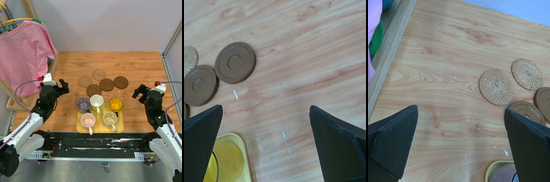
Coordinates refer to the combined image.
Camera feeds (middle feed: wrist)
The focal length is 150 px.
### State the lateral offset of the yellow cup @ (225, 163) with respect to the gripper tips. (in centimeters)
For the yellow cup @ (225, 163): 6.6 cm left.

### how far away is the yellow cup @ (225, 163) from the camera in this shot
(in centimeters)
That's 23.1 cm.

